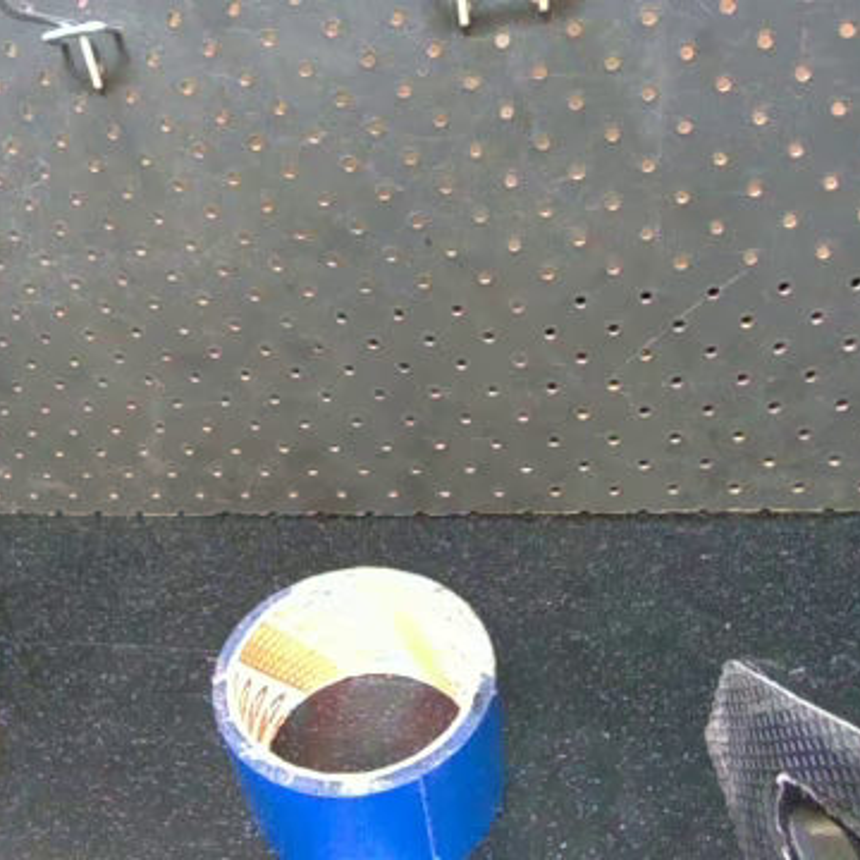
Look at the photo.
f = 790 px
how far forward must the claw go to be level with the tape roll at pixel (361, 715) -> 13.3 cm.
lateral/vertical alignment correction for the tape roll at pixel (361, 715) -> Right: 0.1 cm, down: 15.4 cm.
